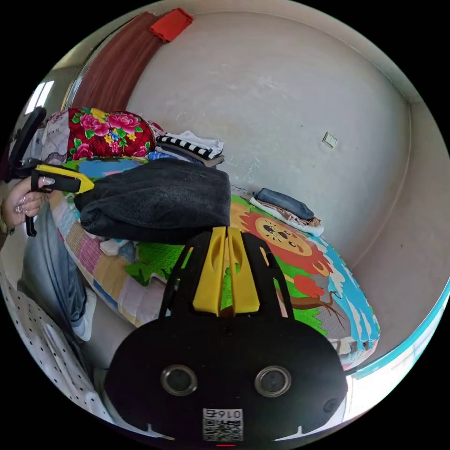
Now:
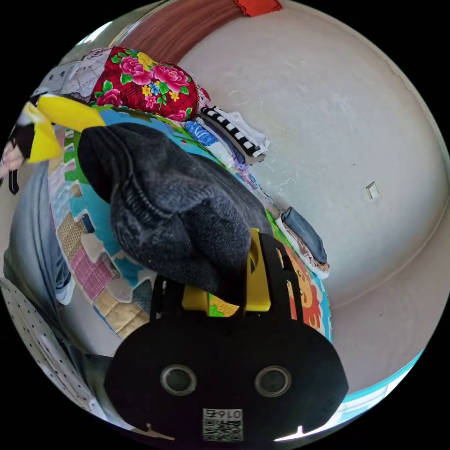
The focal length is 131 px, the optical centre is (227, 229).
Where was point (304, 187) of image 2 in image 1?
[268, 167]
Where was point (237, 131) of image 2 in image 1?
[189, 144]
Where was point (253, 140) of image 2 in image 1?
[205, 146]
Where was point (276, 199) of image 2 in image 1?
[249, 188]
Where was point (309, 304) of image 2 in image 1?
[309, 254]
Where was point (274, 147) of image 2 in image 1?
[229, 146]
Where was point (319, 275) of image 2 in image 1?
[315, 233]
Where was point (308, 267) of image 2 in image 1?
[299, 229]
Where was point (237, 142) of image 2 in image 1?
[193, 153]
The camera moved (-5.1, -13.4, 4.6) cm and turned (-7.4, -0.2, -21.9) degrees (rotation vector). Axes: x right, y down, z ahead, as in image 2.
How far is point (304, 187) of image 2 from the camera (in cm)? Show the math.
Same point in image 1: (268, 167)
Lens distortion: too large to triangulate
Depth by eye ≈ 77.2 cm
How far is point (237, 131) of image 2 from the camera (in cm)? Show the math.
Same point in image 1: (189, 144)
Lens distortion: too large to triangulate
Depth by eye ≈ 53.0 cm
